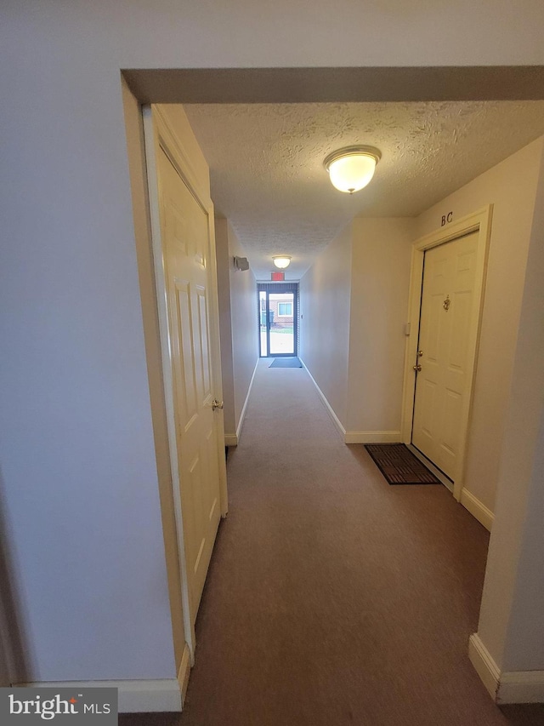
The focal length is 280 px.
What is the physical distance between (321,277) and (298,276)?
257cm

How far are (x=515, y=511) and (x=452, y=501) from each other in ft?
4.74

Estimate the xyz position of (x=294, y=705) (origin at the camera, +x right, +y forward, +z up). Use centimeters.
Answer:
(8, 104, -128)

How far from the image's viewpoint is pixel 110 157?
2.48 ft

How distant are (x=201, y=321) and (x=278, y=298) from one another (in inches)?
286

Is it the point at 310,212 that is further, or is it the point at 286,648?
the point at 310,212

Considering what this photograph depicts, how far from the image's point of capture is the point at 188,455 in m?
1.23

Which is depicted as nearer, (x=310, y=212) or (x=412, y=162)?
(x=412, y=162)

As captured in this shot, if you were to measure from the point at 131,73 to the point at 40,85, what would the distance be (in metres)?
0.24

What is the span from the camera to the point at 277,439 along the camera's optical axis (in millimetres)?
3299

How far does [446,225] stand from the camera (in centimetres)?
231

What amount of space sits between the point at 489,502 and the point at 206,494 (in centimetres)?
193

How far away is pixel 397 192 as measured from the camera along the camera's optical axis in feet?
7.30

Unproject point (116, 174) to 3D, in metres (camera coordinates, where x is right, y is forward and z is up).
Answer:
(-0.43, 0.76, 0.52)

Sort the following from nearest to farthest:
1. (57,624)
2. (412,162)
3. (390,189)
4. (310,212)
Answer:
(57,624)
(412,162)
(390,189)
(310,212)

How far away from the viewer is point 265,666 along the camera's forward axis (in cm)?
116

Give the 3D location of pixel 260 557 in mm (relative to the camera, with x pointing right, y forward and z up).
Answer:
(-70, 1698, -1187)

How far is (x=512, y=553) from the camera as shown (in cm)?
100

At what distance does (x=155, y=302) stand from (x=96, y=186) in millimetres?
339

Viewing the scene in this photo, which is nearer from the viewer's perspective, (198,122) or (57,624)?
(57,624)

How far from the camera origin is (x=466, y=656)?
1195 mm

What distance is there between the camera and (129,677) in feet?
3.34

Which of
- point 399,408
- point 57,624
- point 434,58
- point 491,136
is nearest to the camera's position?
point 434,58
